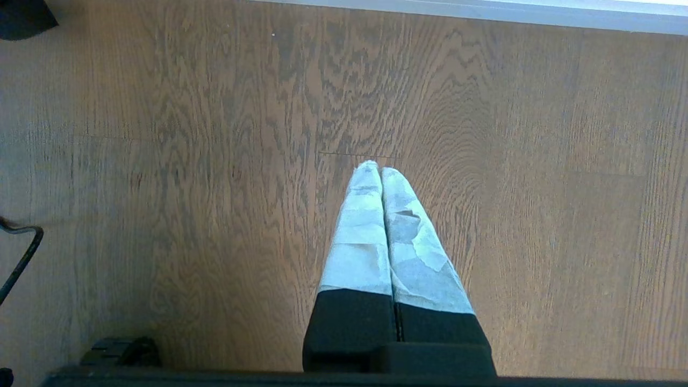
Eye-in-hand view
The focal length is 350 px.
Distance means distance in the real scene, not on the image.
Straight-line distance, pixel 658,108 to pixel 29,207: 1002mm.
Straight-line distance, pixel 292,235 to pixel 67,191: 361mm.
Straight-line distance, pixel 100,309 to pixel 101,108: 323mm.
